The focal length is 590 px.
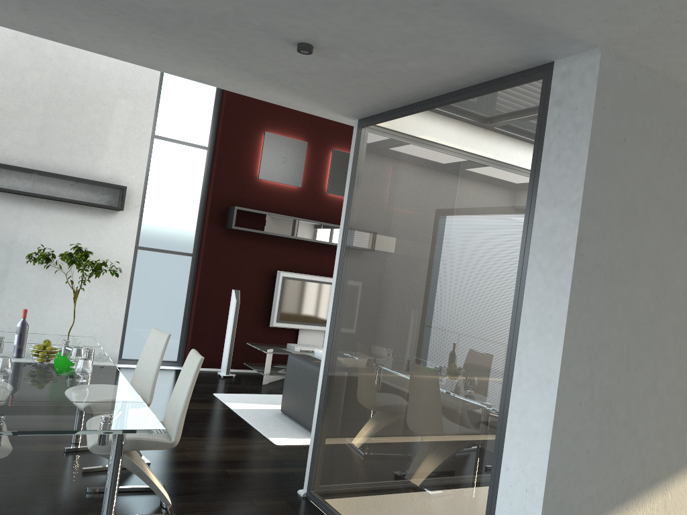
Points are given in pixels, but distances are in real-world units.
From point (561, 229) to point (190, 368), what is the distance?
236cm

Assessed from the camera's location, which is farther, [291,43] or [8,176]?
[8,176]

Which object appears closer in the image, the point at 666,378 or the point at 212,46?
the point at 666,378

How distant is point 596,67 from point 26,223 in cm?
662

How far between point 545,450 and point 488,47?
178cm

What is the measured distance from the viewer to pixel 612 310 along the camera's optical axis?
8.66 ft

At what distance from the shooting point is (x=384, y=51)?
292 centimetres

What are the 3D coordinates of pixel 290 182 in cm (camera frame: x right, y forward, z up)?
(-77, 865, 109)

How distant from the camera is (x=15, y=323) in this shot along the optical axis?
23.1ft

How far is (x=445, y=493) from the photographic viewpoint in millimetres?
2990

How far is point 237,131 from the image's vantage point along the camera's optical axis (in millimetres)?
8276

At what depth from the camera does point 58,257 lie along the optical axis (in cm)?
723

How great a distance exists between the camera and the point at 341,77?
339 centimetres

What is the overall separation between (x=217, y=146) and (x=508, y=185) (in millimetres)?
5992

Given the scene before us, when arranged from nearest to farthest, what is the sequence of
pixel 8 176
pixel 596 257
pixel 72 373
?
pixel 596 257 → pixel 72 373 → pixel 8 176

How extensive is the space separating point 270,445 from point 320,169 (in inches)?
187

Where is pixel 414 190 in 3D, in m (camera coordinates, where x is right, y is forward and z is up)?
(0.42, 3.56, 0.40)

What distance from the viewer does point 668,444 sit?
290cm

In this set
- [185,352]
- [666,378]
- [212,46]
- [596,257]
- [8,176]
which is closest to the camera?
[596,257]

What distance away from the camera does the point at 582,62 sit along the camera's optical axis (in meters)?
2.60

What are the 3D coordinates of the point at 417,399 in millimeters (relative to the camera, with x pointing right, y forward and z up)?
(408, 3276, -785)

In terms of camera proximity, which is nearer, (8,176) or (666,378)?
(666,378)

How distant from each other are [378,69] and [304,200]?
18.7 ft
